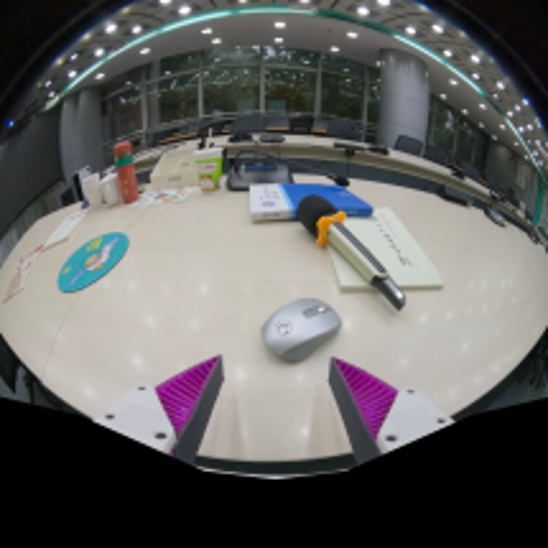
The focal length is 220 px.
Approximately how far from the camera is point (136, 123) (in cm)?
346.1

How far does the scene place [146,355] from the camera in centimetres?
22.9

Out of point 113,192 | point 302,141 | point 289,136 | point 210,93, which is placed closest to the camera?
point 113,192

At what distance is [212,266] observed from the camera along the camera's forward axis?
36.3 cm

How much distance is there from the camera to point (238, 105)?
12.798 ft

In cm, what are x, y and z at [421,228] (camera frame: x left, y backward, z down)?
(-41.0, -51.0, -12.9)

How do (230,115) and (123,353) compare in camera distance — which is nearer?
(123,353)

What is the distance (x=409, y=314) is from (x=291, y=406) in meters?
0.217

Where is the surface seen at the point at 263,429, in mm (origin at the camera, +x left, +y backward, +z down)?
(10, -176, 149)

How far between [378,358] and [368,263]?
0.139 metres

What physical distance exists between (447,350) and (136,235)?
646 mm

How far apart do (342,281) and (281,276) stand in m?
0.094

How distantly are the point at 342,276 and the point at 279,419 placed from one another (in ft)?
0.747

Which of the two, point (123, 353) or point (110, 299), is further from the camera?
point (110, 299)

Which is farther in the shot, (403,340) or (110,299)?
(110,299)

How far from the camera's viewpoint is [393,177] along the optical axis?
10.305 ft

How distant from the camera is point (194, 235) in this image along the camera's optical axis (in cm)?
44.1

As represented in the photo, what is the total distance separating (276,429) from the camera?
0.176 meters

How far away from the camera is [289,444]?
0.534ft

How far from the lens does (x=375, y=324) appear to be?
0.274 m

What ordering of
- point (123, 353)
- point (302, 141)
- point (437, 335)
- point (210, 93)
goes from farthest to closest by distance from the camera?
point (210, 93) > point (302, 141) > point (437, 335) > point (123, 353)

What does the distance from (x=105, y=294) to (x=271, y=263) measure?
30.1 cm

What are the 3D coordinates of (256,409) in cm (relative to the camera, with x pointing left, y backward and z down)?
(1.8, -19.2, 13.4)
